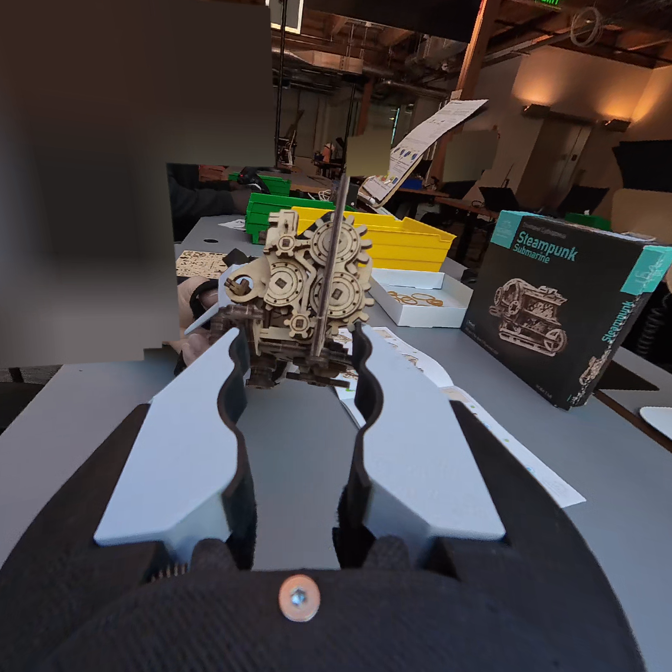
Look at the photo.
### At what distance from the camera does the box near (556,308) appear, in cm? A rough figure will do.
The camera is 40 cm from the box near (556,308).

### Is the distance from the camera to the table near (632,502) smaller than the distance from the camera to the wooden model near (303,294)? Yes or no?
no

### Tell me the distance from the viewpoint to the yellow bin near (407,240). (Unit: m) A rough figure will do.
It's 0.67 m away.

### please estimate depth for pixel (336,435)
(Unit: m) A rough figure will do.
Depth: 0.30 m.

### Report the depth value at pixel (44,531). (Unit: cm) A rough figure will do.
Its depth is about 6 cm.

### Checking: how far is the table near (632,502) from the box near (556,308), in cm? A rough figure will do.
Roughly 19 cm.

